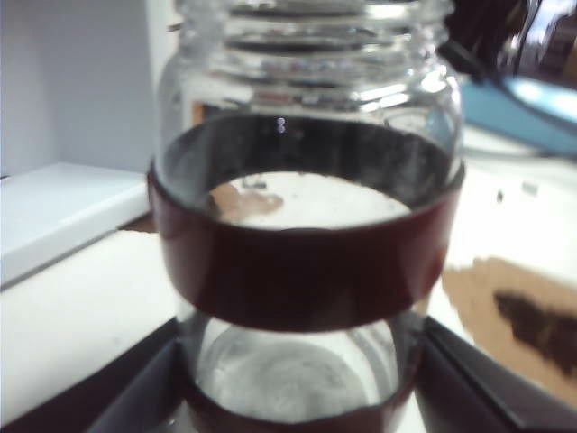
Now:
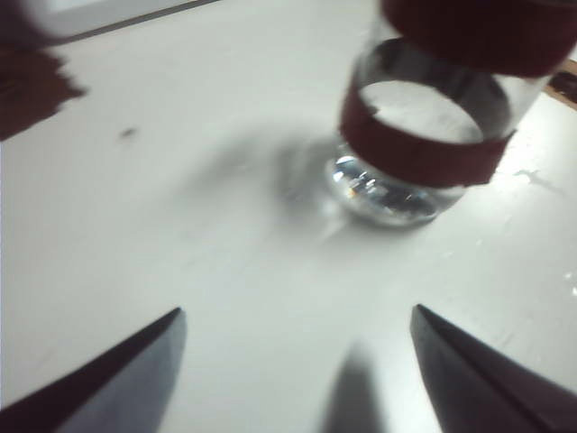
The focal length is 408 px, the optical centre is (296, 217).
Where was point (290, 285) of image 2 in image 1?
out of view
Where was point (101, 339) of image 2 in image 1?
out of view
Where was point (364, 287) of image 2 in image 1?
out of view
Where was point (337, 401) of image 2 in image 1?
out of view
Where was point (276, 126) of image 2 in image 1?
out of view
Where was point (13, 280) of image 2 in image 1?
out of view
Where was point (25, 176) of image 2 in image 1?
out of view
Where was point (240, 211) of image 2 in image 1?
out of view
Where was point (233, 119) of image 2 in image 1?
out of view
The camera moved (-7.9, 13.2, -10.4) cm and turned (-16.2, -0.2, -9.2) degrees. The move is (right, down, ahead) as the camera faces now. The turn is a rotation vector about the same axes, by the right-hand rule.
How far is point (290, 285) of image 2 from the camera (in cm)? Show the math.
In image 1: out of view, so can't triangulate
Depth: about 16.2 cm
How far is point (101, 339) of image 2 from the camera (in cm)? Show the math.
In image 1: out of view, so can't triangulate
Depth: about 13.7 cm
